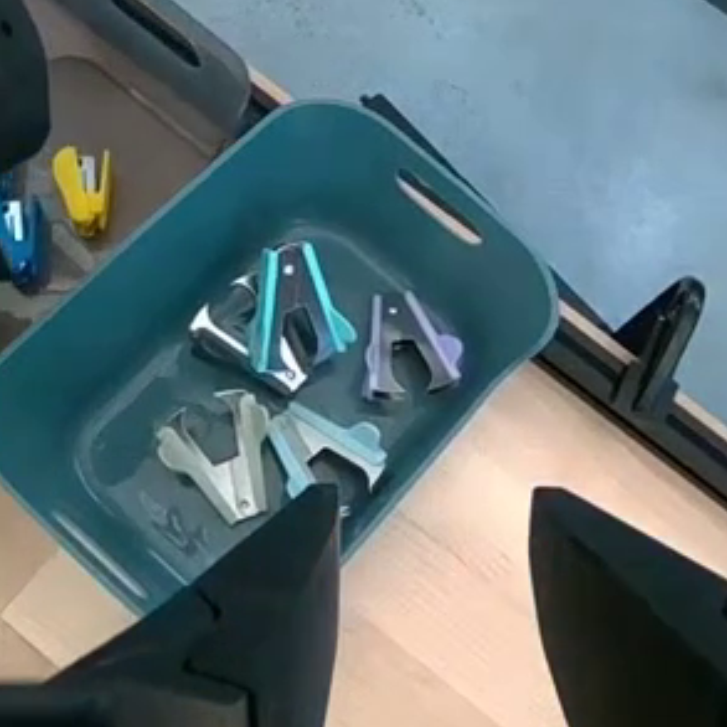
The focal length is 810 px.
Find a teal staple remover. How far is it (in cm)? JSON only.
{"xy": [296, 316], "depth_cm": 36.3}
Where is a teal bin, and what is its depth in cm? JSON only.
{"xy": [323, 179], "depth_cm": 36.4}
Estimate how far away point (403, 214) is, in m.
0.362
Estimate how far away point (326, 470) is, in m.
0.356
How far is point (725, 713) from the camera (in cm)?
6.0
